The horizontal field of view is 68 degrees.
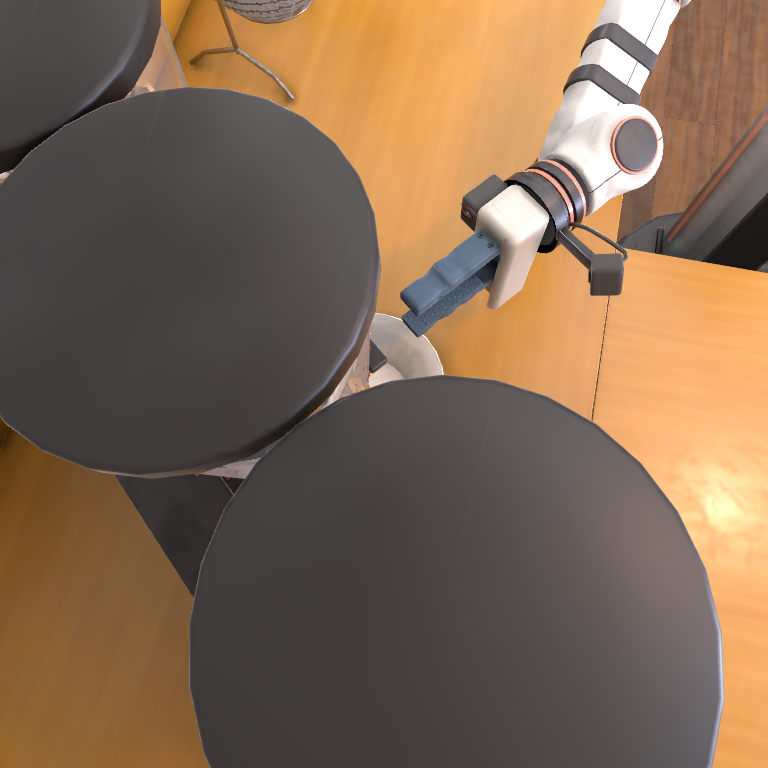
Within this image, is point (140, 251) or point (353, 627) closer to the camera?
point (353, 627)

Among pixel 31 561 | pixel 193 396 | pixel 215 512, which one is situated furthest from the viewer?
pixel 31 561

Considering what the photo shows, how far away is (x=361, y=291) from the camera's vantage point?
0.220 meters

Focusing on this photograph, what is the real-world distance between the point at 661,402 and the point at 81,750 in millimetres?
639

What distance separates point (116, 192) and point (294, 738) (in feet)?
0.699

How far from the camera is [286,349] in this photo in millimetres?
212

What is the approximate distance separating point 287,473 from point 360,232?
99 millimetres

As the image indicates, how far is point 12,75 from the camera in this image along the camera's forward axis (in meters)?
0.256

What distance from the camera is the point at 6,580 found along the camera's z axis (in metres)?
0.561

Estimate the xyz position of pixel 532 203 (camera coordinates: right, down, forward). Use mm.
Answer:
(115, -140, 442)

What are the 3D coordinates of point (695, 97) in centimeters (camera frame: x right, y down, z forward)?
(95.4, -87.7, 174.3)

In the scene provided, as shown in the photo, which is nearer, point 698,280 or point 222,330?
point 222,330

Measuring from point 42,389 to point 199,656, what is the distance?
0.114 meters

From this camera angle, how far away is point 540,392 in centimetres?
58.5

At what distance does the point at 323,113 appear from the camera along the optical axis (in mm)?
701

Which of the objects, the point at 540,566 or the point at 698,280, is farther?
the point at 698,280

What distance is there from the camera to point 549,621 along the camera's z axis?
0.586ft

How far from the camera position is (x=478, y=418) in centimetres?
20.1

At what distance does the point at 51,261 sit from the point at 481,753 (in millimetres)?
233

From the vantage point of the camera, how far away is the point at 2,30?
0.863 ft

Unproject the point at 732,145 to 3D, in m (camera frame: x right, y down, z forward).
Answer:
(1.033, -0.707, 1.687)

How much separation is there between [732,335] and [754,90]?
162.0 cm

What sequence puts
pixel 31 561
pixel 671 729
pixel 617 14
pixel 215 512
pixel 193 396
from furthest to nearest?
pixel 31 561 → pixel 617 14 → pixel 215 512 → pixel 193 396 → pixel 671 729
